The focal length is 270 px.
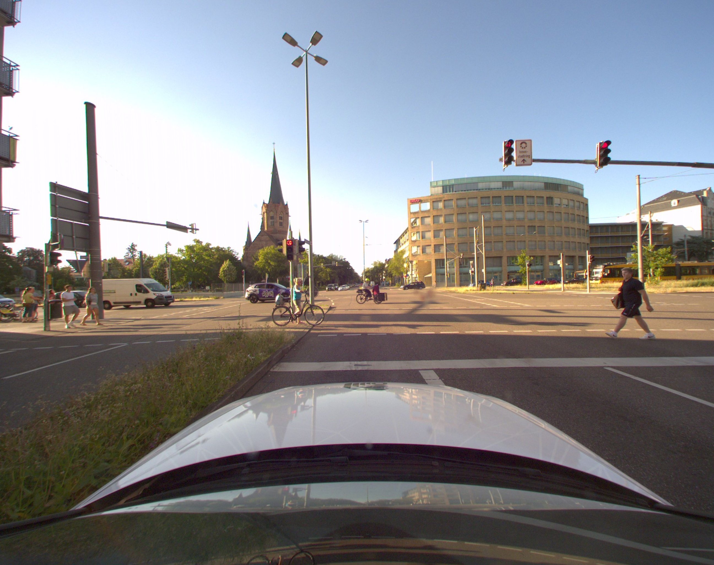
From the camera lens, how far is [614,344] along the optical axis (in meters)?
5.96

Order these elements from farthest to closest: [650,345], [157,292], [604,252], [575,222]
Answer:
1. [604,252]
2. [575,222]
3. [157,292]
4. [650,345]

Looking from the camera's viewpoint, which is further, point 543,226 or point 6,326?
point 543,226

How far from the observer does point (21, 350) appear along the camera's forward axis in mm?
7413

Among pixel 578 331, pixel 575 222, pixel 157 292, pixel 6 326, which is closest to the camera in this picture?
pixel 578 331

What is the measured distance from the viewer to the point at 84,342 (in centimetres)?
826

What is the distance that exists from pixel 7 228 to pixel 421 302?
18532 mm

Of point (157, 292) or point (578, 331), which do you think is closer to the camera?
point (578, 331)

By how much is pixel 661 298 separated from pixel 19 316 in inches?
1484

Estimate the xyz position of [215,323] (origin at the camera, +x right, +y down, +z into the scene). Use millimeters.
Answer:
(-6177, 1757, 11239)

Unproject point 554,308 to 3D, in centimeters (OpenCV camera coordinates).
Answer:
(927, 128, 1283)

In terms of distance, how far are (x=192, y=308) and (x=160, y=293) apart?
5337 mm

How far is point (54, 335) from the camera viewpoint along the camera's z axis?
10.1 metres

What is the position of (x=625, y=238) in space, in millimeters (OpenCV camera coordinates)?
(76105, -11942, 76998)

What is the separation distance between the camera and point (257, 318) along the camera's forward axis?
39.0 ft

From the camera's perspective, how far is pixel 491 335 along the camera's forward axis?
278 inches

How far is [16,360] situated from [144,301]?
1795 centimetres

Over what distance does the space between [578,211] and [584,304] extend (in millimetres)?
71568

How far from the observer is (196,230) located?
22601 mm

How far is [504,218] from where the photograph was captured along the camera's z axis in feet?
205

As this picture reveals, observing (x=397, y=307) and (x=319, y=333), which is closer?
(x=319, y=333)

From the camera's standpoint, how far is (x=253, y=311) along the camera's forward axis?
15357 mm

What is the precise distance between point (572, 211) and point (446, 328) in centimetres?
7925
